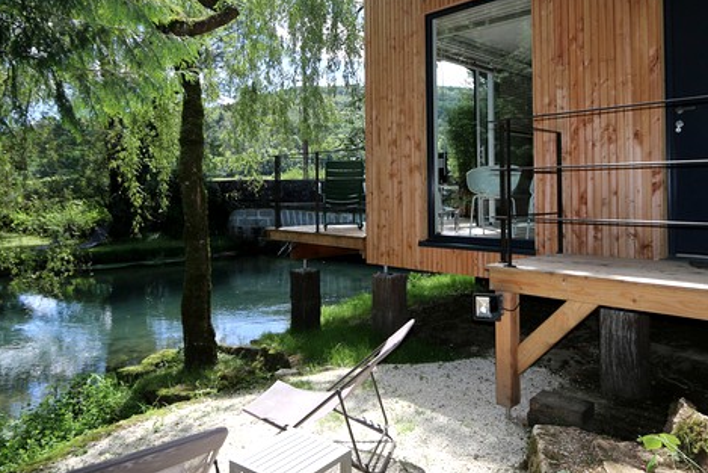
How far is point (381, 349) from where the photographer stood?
3.18m

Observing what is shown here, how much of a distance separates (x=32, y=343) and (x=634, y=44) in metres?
10.5

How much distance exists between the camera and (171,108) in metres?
6.48

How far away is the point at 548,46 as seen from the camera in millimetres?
4305

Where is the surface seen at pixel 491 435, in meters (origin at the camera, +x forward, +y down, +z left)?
(3.60, 1.27, -0.89)

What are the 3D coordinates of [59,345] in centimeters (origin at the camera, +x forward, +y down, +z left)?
(1003, 181, 499)

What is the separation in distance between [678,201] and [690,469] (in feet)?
6.55

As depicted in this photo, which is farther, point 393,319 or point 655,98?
point 393,319

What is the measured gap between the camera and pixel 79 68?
2812mm

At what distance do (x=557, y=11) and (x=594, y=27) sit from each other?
1.18ft

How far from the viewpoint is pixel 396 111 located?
5.56m

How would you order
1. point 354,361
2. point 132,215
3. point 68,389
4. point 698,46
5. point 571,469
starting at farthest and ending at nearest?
point 132,215 → point 68,389 → point 354,361 → point 698,46 → point 571,469

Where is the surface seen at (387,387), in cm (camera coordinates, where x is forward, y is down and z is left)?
(465, 123, -29)

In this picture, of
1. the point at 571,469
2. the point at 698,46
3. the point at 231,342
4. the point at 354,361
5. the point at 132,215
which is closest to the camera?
the point at 571,469

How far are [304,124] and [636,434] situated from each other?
491cm

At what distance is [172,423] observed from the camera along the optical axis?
444cm

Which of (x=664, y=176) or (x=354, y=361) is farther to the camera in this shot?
(x=354, y=361)

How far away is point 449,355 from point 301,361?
63.7 inches

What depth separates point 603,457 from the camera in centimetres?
267

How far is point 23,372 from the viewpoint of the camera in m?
8.56

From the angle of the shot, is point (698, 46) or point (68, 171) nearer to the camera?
point (698, 46)

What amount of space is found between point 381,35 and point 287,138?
1.98 meters

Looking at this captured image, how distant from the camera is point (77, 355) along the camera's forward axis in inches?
367
